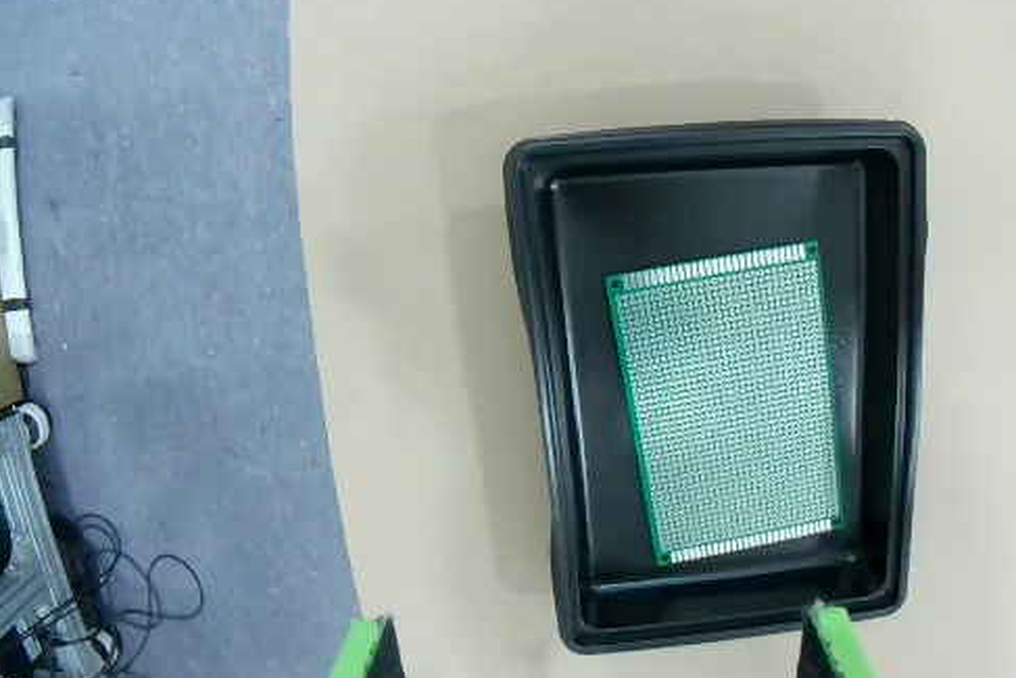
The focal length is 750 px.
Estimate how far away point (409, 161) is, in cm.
25.3
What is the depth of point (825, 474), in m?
0.29
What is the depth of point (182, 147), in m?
1.04
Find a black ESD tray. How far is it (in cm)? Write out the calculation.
Pixel: (616, 201)
Edges: (538, 397), (918, 364)
Size in the image = sqrt((918 - 538)**2 + (397 - 364)**2) = 381 px
True size ~ 13.3 cm
Depth = focal length * true size / size in the image = 750 * 13.3 / 381 = 26.2 cm
